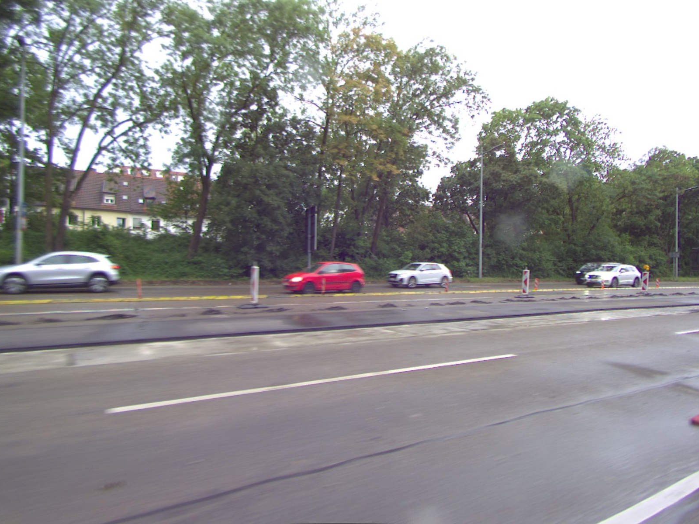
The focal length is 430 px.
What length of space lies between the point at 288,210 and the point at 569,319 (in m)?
20.6

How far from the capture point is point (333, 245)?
28993 millimetres

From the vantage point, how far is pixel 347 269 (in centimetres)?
2025

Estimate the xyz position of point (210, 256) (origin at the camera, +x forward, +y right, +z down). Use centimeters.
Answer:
(2466, -802, -32)

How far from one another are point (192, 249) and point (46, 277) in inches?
328

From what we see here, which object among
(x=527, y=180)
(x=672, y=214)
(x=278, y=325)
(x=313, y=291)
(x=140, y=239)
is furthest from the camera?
(x=672, y=214)

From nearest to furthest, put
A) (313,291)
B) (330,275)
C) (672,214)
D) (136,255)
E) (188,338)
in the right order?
1. (188,338)
2. (313,291)
3. (330,275)
4. (136,255)
5. (672,214)

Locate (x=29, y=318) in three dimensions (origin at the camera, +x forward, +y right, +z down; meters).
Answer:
(9.58, -7.22, 1.23)

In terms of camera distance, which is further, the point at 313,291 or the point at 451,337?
the point at 313,291

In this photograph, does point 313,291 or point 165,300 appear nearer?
point 165,300

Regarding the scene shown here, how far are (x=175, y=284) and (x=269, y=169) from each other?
744cm

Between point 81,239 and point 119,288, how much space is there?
25.6ft

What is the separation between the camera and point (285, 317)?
10.5 meters

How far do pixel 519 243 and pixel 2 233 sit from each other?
121 feet

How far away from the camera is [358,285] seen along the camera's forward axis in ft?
67.8

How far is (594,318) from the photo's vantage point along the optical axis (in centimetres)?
1161

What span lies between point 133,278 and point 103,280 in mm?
1135

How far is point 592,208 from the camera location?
4418 centimetres

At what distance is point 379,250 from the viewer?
3227 cm

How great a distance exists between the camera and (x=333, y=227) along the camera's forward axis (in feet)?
95.0

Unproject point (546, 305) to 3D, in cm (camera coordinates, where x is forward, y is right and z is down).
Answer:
(1472, 669, 144)

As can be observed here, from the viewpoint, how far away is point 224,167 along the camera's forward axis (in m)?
25.7

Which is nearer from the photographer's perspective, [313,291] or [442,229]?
[313,291]
